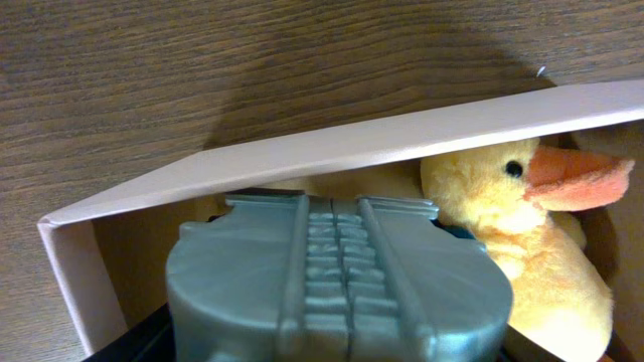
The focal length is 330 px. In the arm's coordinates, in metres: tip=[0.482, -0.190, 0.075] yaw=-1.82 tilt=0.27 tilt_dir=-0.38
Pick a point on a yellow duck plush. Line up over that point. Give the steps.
Yellow duck plush: pixel (495, 185)
Spot straight below the gripper: (316, 216)
Gap right in the picture: about 0.065 m
Gap up in the picture: about 0.028 m
Picture right, in the arm's axes = (cos(yaw), sin(yaw)) = (cos(-1.82), sin(-1.82)) = (-0.247, -0.969)
Picture up, in the arm's axes = (-sin(yaw), cos(yaw)) = (0.969, -0.247)
Move = gap right * picture right + gap up * picture up = 0.065 * (-0.247, -0.969) + 0.028 * (0.969, -0.247) = (0.011, -0.070) m
New position = tip + move = (0.482, -0.190) + (0.011, -0.070) = (0.493, -0.260) m
Length of the move = sqrt(0.011^2 + (-0.070)^2) = 0.071 m
Lined up already (within 0.02 m)? 0.071 >= 0.02, so no
